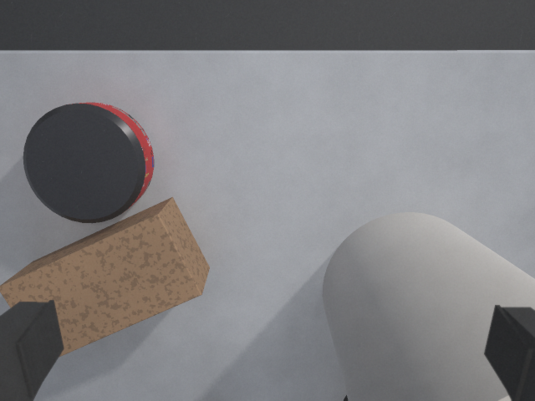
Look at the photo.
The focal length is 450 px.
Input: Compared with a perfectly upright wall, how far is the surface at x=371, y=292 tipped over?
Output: 1°
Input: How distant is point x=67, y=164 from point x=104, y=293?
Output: 9.3 centimeters
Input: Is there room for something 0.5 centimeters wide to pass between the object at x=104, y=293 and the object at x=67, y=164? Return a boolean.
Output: true
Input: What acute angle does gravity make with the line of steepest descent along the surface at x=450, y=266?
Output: 1°
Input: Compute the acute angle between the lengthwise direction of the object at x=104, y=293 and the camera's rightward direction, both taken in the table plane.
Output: 25°
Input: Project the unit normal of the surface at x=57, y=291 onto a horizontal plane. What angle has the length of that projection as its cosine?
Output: 90°
